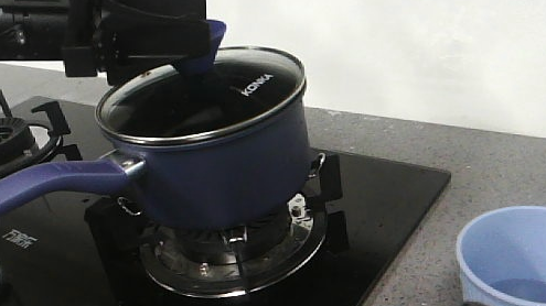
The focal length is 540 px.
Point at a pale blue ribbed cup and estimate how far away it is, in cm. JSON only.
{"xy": [544, 265], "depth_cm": 33.4}
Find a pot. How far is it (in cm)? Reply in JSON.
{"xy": [213, 152], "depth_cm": 38.2}
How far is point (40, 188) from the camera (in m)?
0.343
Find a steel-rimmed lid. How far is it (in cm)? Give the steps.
Location: (166, 93)
Edge pixels: (101, 127), (302, 69)
Size in pixels = sqrt((302 - 101)^2 + (127 - 69)^2) = 209 px
True size ≈ 16.1 cm
Depth = focal length * true size / size in pixels = 540 * 16.1 / 209 = 41.6 cm
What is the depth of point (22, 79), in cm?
103.2
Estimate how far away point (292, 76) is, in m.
0.420
